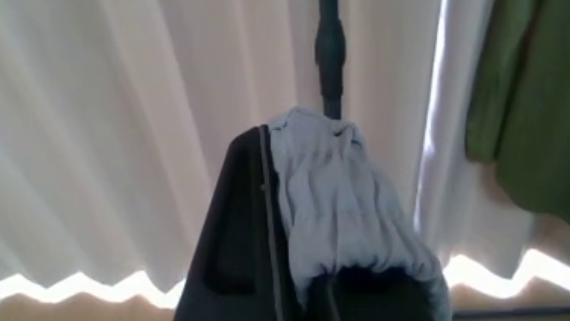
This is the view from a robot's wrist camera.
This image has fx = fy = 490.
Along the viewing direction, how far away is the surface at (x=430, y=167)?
93.5 centimeters or so.

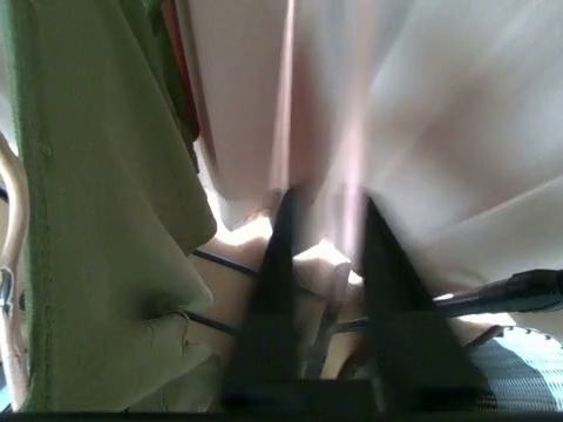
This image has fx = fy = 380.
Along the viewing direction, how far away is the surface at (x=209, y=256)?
104.1 centimeters or so.

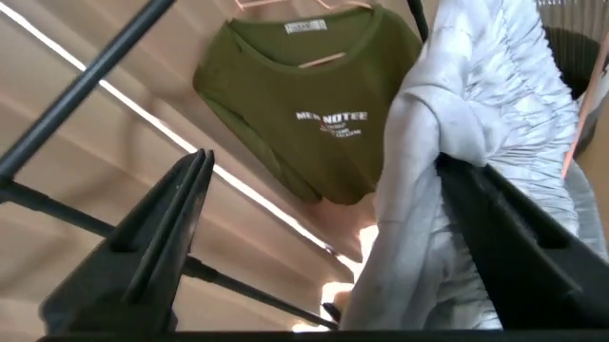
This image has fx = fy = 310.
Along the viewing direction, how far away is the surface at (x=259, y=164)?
79.8 centimeters or so.

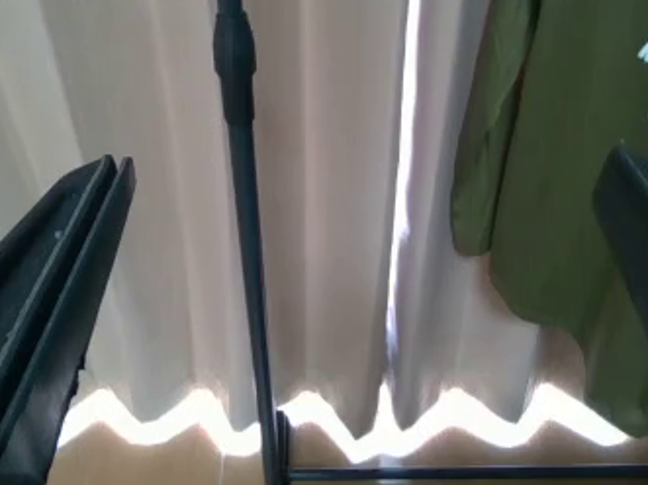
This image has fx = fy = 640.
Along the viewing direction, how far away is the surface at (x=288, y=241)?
91.5 centimeters or so.

